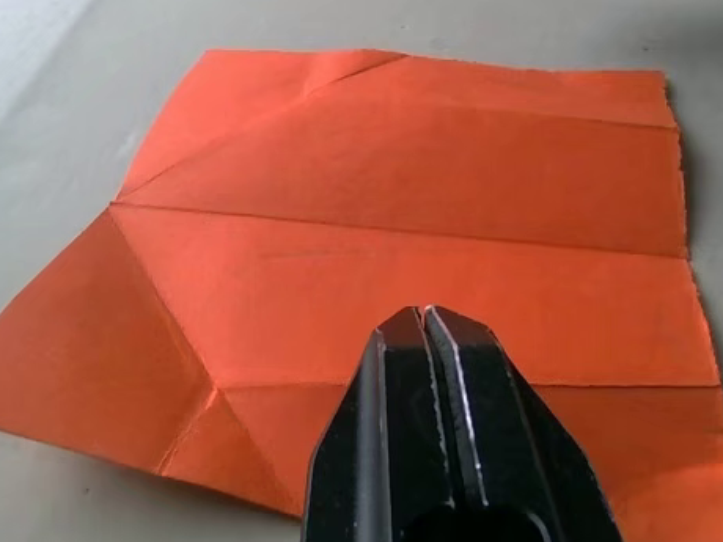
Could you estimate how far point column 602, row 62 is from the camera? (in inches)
6.9 in.
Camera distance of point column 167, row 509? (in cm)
10.6 cm.
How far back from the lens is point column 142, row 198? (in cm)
14.9 cm.
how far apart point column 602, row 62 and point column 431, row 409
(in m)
0.145 m.
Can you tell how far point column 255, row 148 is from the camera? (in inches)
6.1 in.
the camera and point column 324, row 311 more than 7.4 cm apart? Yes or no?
Yes.
